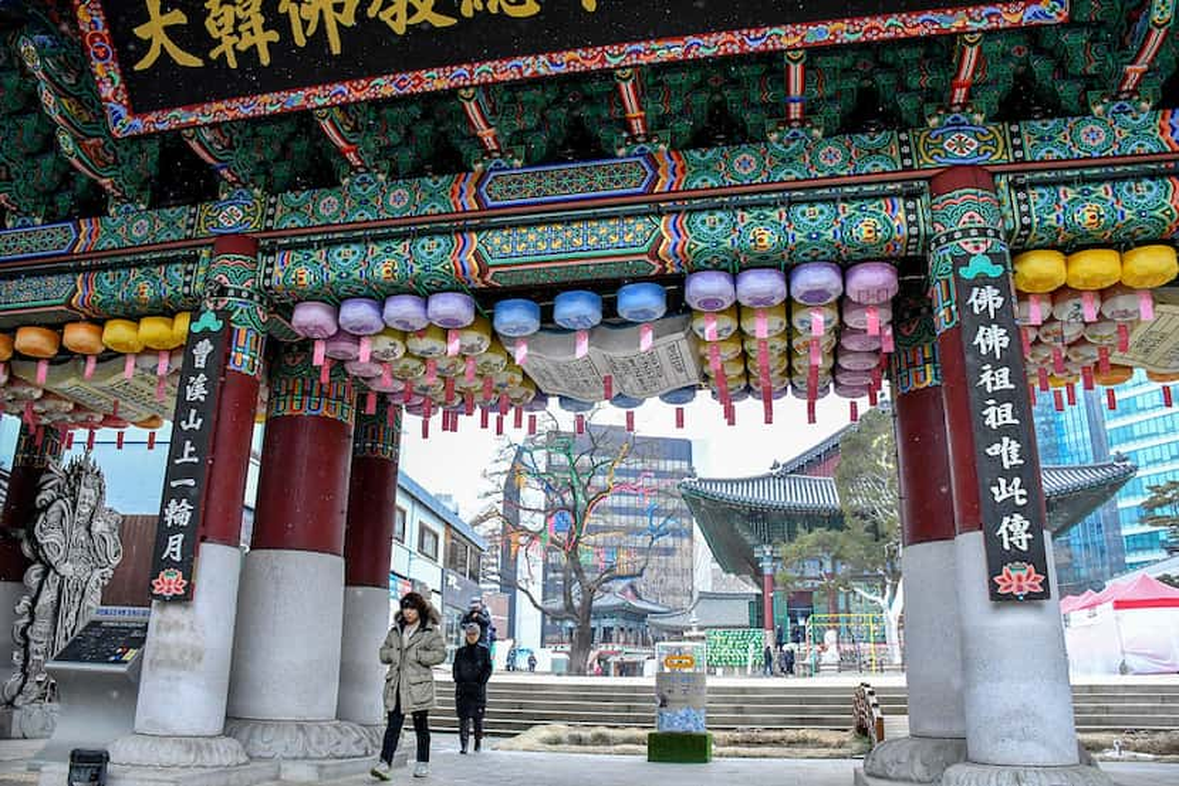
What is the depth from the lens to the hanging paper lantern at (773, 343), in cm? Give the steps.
Edges: (744, 347), (789, 342)
True size across the view ≈ 38.6 cm
Size in pixels = √((789 − 744)² + (347 − 342)²) = 45 px
Focal length ≈ 910 px
Distance from the camera = focal length × true size ÷ size in pixels = 910 × 38.6 ÷ 45 = 780.6 cm
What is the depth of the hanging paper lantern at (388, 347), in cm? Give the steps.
Edges: (371, 345), (406, 345)
True size across the view ≈ 29.3 cm
Size in pixels = 406 − 371 = 35 px
Distance from the camera = focal length × true size ÷ size in pixels = 910 × 29.3 ÷ 35 = 761.8 cm
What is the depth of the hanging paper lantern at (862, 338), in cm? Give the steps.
Edges: (839, 338), (881, 343)
True size across the view ≈ 35.5 cm
Size in pixels = √((881 − 839)² + (343 − 338)²) = 42 px
Distance from the camera = focal length × true size ÷ size in pixels = 910 × 35.5 ÷ 42 = 769.2 cm
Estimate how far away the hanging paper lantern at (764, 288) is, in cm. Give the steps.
Edges: (735, 287), (787, 287)
True size across the view ≈ 38.1 cm
Size in pixels = 787 − 735 = 52 px
Distance from the camera = focal length × true size ÷ size in pixels = 910 × 38.1 ÷ 52 = 666.8 cm
